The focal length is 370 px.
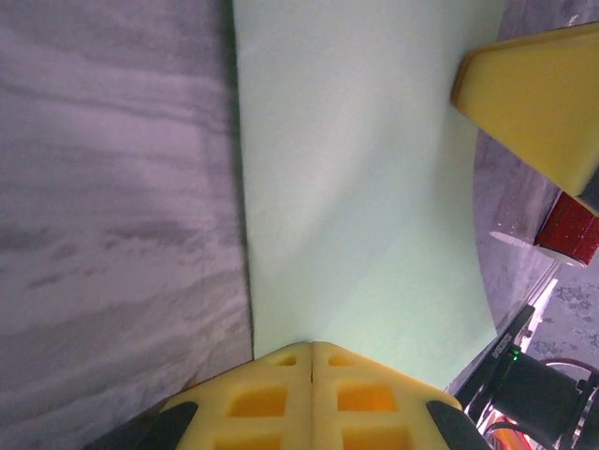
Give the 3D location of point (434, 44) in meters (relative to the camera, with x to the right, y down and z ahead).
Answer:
(0.031, -0.043, 0.087)

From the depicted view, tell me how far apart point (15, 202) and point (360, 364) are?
0.065 metres

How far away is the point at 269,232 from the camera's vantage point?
0.225 ft

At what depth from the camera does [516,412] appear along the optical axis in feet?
1.092

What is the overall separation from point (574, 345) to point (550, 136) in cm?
67.3

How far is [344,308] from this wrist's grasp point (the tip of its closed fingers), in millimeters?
17

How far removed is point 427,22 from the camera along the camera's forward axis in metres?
0.081

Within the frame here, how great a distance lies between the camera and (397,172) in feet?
0.310

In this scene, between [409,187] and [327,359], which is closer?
[327,359]

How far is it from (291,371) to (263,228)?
0.099ft

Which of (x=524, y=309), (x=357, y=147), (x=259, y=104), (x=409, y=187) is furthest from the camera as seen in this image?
(x=524, y=309)

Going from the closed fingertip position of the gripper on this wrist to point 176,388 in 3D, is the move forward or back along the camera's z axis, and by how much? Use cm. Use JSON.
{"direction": "back", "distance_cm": 2.7}

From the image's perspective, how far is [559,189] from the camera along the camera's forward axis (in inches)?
11.53

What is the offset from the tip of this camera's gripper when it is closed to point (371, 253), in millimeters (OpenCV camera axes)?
(17, -28, 6)

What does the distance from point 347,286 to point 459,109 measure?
5.8cm

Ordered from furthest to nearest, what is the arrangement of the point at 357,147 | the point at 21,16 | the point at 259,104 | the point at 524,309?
the point at 524,309, the point at 357,147, the point at 259,104, the point at 21,16

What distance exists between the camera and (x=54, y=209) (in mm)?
42

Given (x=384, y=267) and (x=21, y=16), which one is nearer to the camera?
(x=21, y=16)

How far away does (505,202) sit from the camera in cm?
18.9

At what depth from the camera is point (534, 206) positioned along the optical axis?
0.249 m

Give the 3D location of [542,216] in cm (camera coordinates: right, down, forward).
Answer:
(18.6, -0.7, 28.4)

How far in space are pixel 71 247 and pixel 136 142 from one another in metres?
0.015

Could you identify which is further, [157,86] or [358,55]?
[358,55]

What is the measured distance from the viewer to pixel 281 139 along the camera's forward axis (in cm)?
6.3

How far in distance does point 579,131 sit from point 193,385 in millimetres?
98

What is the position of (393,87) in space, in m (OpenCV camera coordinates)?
(0.020, -0.030, 0.081)

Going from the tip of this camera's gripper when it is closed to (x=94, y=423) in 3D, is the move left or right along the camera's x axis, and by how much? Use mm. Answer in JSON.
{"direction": "left", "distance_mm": 34}
